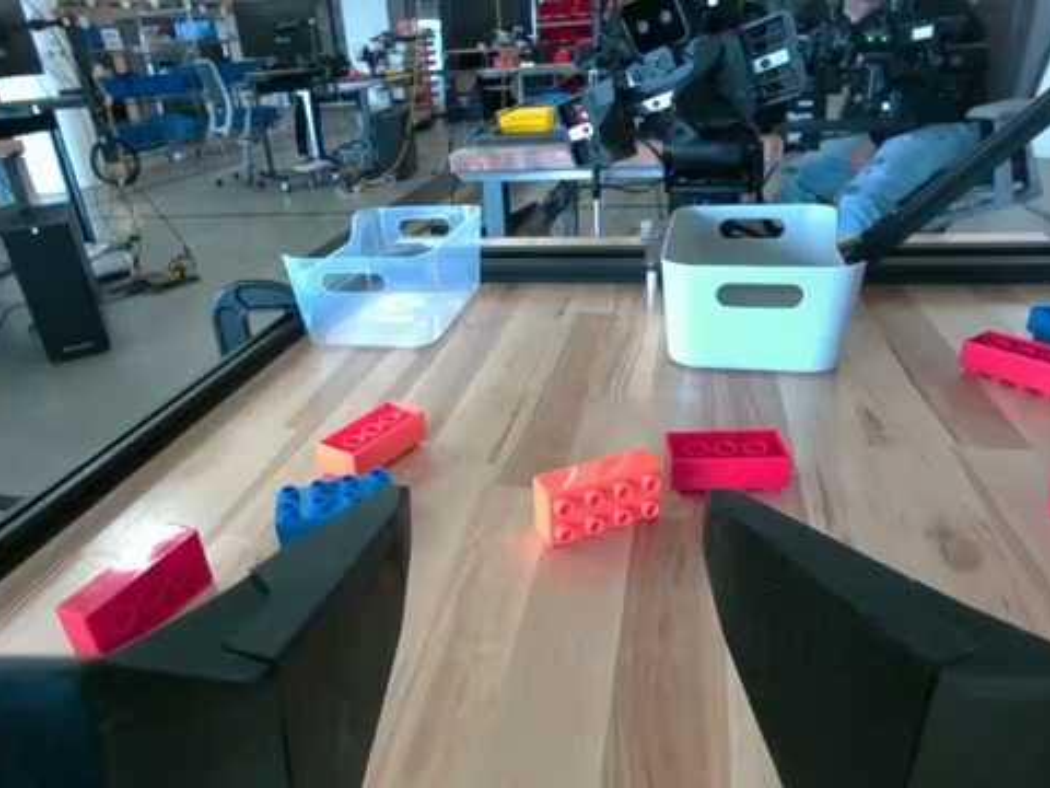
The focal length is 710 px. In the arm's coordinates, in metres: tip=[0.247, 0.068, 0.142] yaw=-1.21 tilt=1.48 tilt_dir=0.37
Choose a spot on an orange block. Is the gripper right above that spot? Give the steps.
Orange block: pixel (596, 495)
Where the gripper would land: below the image
Offset right in the image ≈ 0.023 m
Offset up in the image ≈ 0.211 m
Image right, in the arm's axes = (cos(yaw), sin(yaw)) = (cos(-1.21), sin(-1.21)) = (0.353, -0.936)
Image up, in the arm's axes = (-sin(yaw), cos(yaw)) = (0.936, 0.353)
Move = offset right * image right + offset up * image up = 0.023 * (0.353, -0.936) + 0.211 * (0.936, 0.353) = (0.206, 0.053) m
Goal = tip + move = (0.247, 0.068) + (0.206, 0.053) = (0.453, 0.121) m
Distance to move = sqrt(0.206^2 + 0.053^2) = 0.213 m
Lined up (within 0.02 m)? 0.213 >= 0.02, so no
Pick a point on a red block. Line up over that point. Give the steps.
Red block: pixel (134, 598)
Where the gripper would land: below the image
Offset right in the image ≈ -0.188 m
Offset up in the image ≈ 0.153 m
Image right, in the arm's axes = (cos(yaw), sin(yaw)) = (cos(-1.21), sin(-1.21)) = (0.353, -0.936)
Image up, in the arm's axes = (-sin(yaw), cos(yaw)) = (0.936, 0.353)
Move = offset right * image right + offset up * image up = -0.188 * (0.353, -0.936) + 0.153 * (0.936, 0.353) = (0.077, 0.230) m
Goal = tip + move = (0.247, 0.068) + (0.077, 0.230) = (0.324, 0.298) m
Distance to move = sqrt(0.077^2 + 0.230^2) = 0.243 m
Lined up before the move (within 0.02 m)? 0.243 >= 0.02, so no
